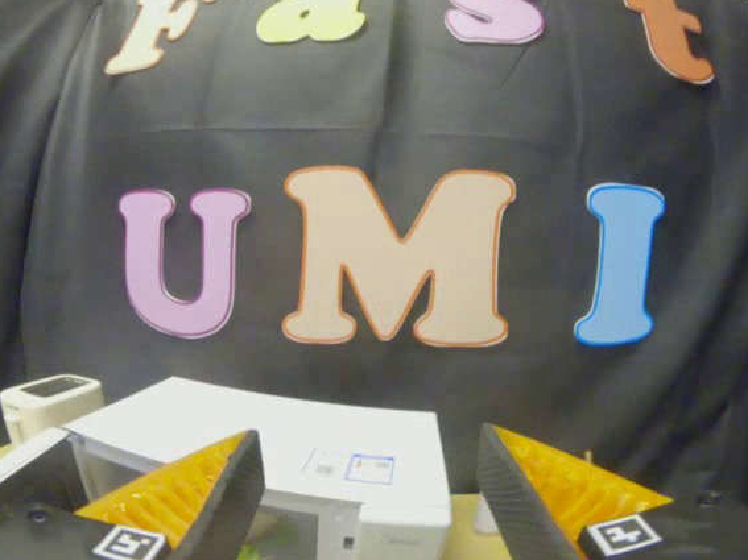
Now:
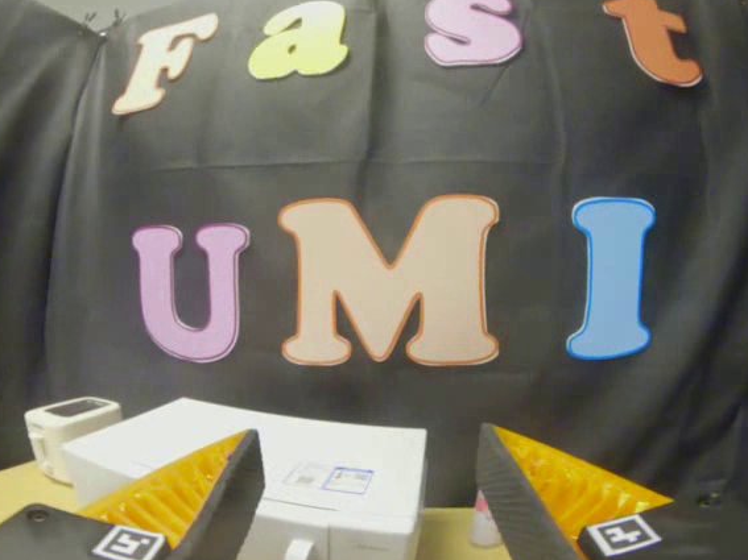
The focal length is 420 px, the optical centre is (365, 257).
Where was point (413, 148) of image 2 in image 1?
[430, 120]
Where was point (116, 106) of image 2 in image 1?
[110, 65]
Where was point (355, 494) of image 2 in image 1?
[380, 484]
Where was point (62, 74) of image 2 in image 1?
[55, 33]
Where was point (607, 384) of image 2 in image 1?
[610, 371]
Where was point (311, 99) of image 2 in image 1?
[324, 65]
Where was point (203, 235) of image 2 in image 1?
[199, 200]
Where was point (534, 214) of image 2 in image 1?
[550, 195]
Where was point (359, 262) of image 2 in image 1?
[369, 235]
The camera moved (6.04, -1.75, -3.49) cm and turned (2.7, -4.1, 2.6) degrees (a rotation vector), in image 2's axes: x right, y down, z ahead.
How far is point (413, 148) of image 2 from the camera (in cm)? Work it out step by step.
In image 1: (430, 120)
Lens distortion: too large to triangulate
Depth by eye ≈ 69.1 cm
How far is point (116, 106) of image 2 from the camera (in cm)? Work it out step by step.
In image 1: (110, 65)
Lens distortion: too large to triangulate
Depth by eye ≈ 84.7 cm
